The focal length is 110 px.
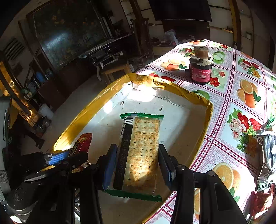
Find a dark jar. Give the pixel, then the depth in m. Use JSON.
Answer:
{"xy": [200, 68], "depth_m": 0.189}

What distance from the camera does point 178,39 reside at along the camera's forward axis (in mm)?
1611

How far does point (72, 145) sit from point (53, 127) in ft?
7.119

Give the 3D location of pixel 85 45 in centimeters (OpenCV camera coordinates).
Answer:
(-138.3, -199.9, 210.5)

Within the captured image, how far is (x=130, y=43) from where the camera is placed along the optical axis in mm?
1414

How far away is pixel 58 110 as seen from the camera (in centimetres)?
205.3

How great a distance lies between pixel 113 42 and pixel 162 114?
164.3cm

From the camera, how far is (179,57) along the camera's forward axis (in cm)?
32.2

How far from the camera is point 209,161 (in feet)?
0.394

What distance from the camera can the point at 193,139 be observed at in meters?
0.146

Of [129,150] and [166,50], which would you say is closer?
[129,150]

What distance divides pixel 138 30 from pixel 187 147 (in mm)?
1463

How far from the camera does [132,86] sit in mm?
244

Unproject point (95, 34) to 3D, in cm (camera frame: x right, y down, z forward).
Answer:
(-115.9, -240.0, 211.8)

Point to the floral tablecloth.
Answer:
(241, 110)

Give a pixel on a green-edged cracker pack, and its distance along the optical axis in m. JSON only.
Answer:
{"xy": [139, 152], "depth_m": 0.110}

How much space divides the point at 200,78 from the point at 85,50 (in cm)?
305.5

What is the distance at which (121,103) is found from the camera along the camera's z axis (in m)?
0.235

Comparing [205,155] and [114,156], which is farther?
[205,155]

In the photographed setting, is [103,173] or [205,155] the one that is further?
[205,155]
